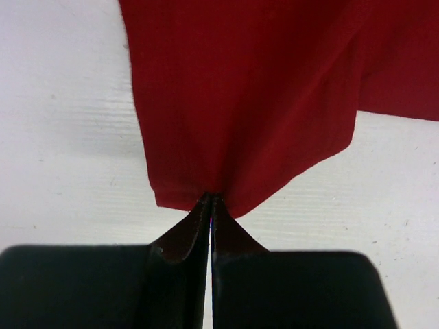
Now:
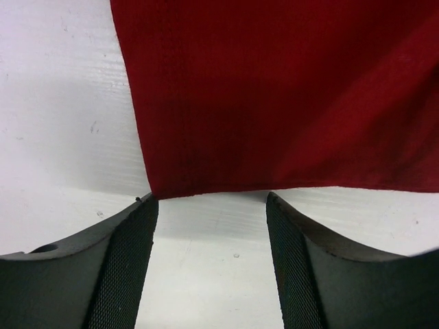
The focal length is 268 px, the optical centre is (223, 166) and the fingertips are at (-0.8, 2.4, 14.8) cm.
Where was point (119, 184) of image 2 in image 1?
[129, 220]
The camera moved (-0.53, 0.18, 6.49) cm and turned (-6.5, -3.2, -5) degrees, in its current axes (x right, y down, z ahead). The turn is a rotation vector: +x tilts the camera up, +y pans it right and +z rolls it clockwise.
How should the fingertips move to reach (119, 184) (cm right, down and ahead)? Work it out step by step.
Same point in image 1: (129, 220)
Lens distortion: small
Without the rotation = (129, 220) rotated by (6.5, 3.2, 5) degrees = (144, 181)
Disparity in x = 144 - 119 = 25 px
Pixels from centre = 144 - 223 = -79 px
Depth = (focal length × move right - pixels from centre × move ahead) / disparity = (268 × (-0.53) - (-79) × 6.49) / 25 = (-142.04 - (-512.71)) / 25 = 370.67 / 25 = 14.8 cm
Right of the camera = (x - centre x) × depth / focal length = (119 - 223) × 14.8 / 268 = -5.7 cm
Down from the camera = (y - centre y) × depth / focal length = (184 - 166) × 14.8 / 268 = 1.0 cm
Offset = (right, down, depth) - fingertips = (-5.7, 1.0, 14.8) - (-0.8, 2.4, 14.8) = (-4.9, -1.4, 0.0) cm
Is that point where the fingertips would close? no
